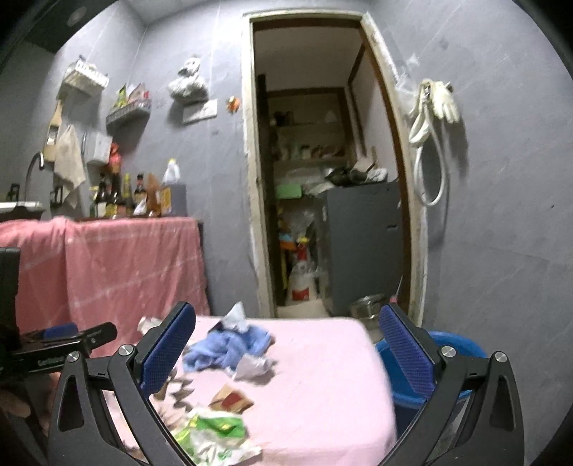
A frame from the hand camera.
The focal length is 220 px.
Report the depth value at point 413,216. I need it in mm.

872 mm

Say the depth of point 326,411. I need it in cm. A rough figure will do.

20 cm

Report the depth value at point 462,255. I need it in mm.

678 mm

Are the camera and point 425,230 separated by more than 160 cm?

No

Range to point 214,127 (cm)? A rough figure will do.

85 cm

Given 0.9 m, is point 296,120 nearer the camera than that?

No

